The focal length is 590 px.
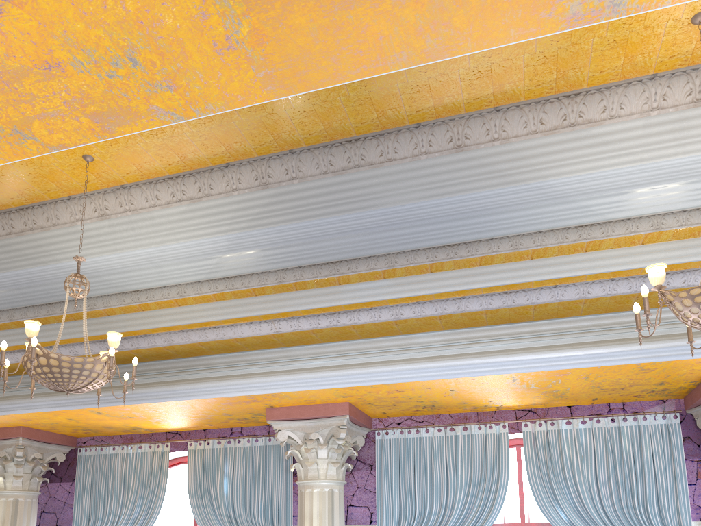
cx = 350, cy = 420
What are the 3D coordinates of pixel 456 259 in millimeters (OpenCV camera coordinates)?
(939, -1418, 5173)

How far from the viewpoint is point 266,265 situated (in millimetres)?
5682

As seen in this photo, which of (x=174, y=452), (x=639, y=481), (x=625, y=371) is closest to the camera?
(x=625, y=371)

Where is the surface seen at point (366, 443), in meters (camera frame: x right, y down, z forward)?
(0.21, 0.30, 7.78)

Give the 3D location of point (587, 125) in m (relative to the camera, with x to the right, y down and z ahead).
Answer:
(1.77, -2.20, 4.37)

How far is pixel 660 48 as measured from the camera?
394 centimetres

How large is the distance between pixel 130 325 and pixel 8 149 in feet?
13.5

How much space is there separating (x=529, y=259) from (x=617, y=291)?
32.5 inches

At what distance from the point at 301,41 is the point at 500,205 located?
3.46m

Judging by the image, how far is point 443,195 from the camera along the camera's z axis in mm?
4809

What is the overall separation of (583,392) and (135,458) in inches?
244

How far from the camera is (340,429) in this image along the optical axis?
6.85m

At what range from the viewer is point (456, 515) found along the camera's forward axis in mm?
7104

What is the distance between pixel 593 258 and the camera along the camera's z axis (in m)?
4.96

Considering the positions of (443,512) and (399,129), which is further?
(443,512)

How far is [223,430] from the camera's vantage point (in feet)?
27.7

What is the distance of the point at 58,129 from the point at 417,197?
3.23 metres

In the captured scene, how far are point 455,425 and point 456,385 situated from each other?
1496mm

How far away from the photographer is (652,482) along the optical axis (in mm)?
6602

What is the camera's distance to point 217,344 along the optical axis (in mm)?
6459

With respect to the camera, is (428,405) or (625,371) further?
(428,405)

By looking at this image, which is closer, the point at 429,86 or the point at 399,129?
the point at 429,86

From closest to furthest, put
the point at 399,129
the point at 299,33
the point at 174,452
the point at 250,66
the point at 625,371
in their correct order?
the point at 299,33, the point at 250,66, the point at 399,129, the point at 625,371, the point at 174,452
